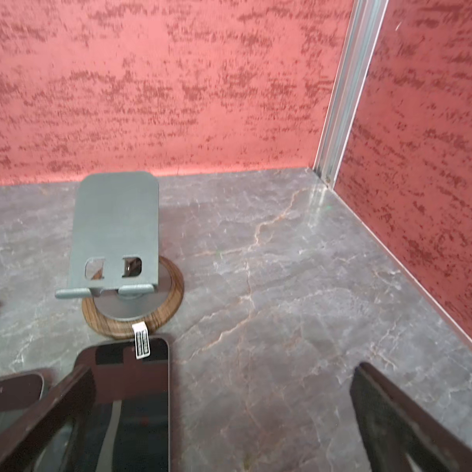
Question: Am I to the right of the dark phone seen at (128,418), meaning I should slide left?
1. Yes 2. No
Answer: 1

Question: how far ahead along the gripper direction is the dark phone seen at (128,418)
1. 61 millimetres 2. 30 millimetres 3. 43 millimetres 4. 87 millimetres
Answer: 3

